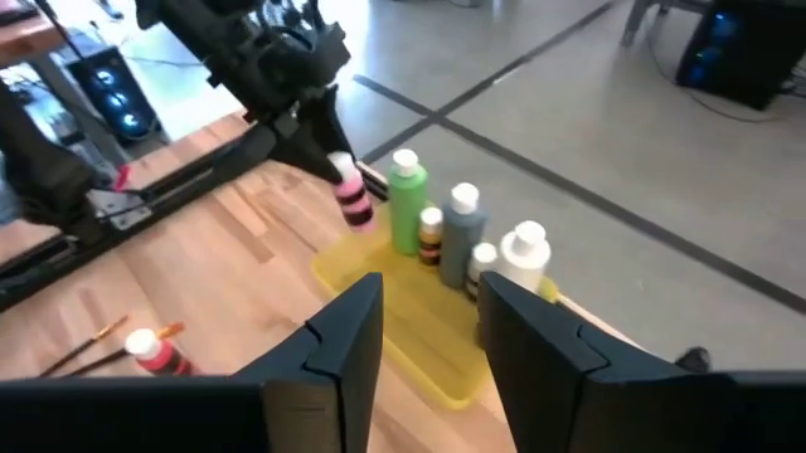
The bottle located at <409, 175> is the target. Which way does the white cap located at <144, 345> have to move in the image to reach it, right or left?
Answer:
right
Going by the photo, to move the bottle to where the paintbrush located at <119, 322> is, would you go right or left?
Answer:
left
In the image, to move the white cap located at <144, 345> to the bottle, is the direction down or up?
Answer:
up
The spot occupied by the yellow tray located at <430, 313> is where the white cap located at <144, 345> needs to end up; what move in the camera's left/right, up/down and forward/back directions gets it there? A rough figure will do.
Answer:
12 inches right / 0 inches up / 5 inches forward
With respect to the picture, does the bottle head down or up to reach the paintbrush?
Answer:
down
